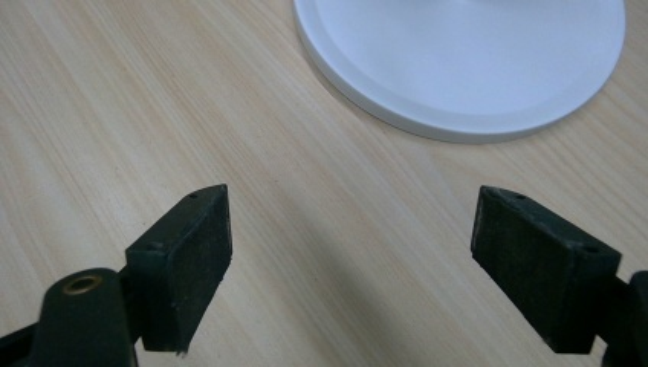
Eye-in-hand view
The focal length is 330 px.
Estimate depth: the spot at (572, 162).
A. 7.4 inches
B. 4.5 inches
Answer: A
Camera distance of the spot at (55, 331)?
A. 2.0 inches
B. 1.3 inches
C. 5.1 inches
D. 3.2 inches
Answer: A
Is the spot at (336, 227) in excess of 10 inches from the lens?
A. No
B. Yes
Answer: A
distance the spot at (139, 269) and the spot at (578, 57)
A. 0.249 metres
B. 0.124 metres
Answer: A
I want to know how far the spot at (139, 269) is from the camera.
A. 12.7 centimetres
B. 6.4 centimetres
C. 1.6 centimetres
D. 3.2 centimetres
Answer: B
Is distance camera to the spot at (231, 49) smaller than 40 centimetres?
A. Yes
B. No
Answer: A
